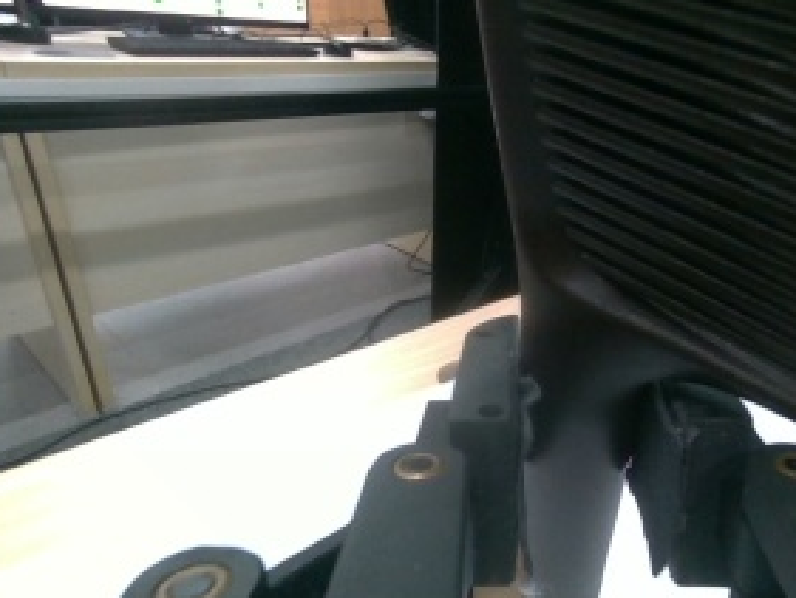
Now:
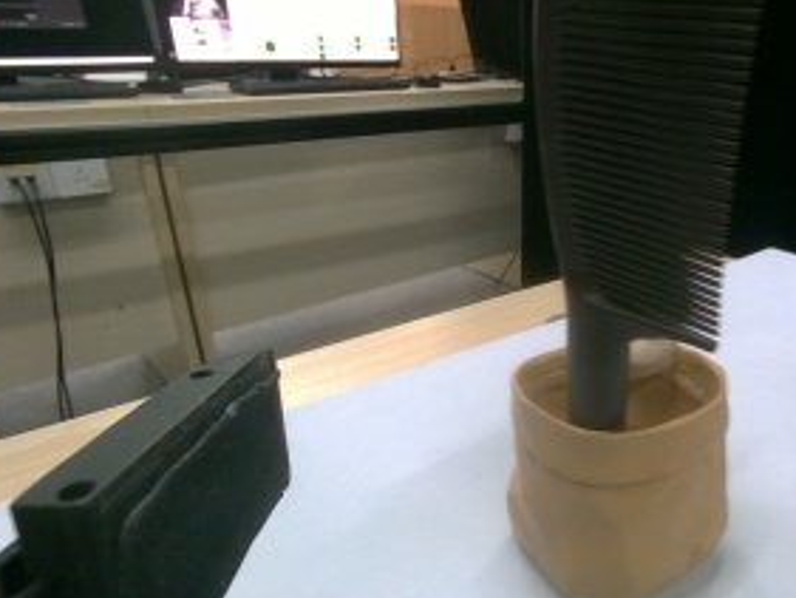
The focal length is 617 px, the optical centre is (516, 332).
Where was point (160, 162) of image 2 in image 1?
[22, 128]
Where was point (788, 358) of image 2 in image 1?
hidden
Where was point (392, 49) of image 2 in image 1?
[299, 9]
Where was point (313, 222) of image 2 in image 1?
[207, 197]
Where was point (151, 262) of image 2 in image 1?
[15, 238]
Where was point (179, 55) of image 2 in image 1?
out of view
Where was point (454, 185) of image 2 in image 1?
[365, 162]
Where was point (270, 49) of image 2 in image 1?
out of view
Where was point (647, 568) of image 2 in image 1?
out of view
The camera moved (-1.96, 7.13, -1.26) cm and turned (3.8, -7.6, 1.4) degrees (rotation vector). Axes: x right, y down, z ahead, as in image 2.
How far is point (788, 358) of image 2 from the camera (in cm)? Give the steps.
In image 1: hidden, so can't triangulate
Estimated depth ≈ 39.9 cm
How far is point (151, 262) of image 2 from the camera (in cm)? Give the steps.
In image 1: (15, 238)
Lens distortion: small
With the camera's turn undone = (15, 238) rotated by (-3.8, 7.6, -1.4) degrees = (140, 296)
Parallax in y = 296 − 262 = 34 px
Pixels from centre = 296 − 332 = -36 px
Depth = (focal length × move down − pixels from centre × move ahead) ÷ parallax = (617 × 7.13 − (-36) × (-1.26)) ÷ 34 = (4399.21 − 45.36) ÷ 34 = 4353.85 ÷ 34 = 128.1 cm
